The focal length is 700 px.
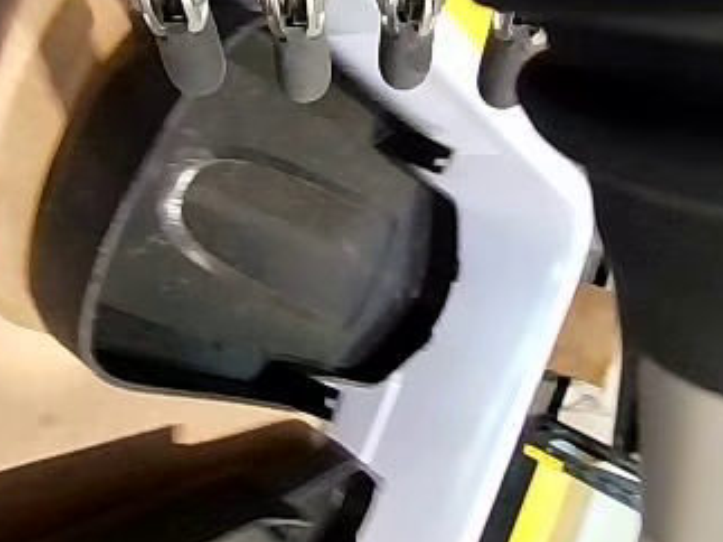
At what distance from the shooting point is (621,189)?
0.06m

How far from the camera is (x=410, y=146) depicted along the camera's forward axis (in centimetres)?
34.5

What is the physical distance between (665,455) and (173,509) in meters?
0.27

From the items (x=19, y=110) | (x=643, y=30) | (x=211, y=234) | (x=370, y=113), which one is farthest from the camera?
(x=370, y=113)

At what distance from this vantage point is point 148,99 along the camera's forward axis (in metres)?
0.20

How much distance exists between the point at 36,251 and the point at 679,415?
0.19 metres

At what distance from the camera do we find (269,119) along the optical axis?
28.3cm

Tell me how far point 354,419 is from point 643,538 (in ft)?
1.19

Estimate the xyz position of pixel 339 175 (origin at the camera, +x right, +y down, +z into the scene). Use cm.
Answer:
(-1.1, -4.6, 33.1)

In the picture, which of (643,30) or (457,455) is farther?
(457,455)

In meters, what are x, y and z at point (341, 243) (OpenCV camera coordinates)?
(-0.010, -0.014, 0.349)

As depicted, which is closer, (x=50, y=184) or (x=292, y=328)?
(x=50, y=184)

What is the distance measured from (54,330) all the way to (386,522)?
27.4 centimetres

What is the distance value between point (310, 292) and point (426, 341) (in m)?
0.10

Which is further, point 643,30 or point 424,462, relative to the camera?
point 424,462

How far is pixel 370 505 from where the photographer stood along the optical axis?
16.57 inches

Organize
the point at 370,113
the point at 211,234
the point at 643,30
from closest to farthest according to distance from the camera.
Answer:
the point at 643,30 < the point at 211,234 < the point at 370,113

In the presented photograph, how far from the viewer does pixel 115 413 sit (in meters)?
0.28

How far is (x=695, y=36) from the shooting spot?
0.169ft

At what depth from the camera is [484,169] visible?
0.36 m

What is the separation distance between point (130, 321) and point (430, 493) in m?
0.23

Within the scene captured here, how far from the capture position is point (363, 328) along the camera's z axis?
38.5cm

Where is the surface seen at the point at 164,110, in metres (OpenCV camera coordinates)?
(-0.056, -0.046, 0.195)
